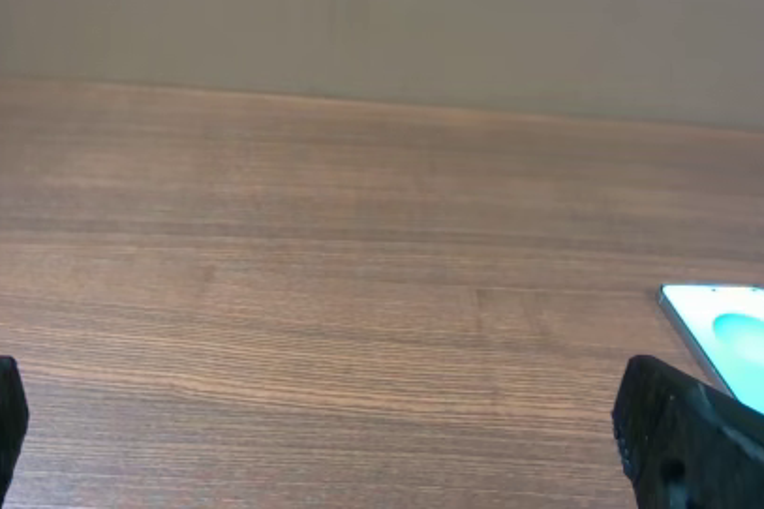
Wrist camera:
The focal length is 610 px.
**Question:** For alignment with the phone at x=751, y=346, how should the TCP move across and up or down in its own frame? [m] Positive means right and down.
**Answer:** 0.240, 0.165

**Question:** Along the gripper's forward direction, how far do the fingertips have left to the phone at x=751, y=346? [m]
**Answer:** 0.191

